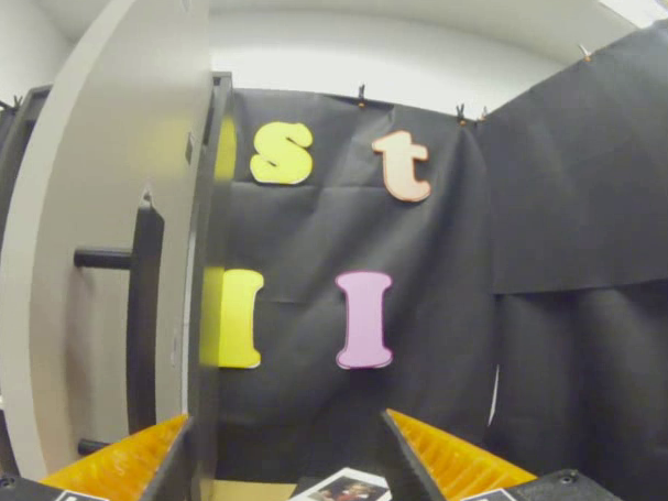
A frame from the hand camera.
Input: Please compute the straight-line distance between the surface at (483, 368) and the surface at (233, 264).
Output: 30.9 inches
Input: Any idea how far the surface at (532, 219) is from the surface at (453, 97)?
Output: 24.3 inches
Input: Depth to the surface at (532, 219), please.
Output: 32.7 inches
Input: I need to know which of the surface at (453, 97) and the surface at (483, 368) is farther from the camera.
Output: the surface at (453, 97)
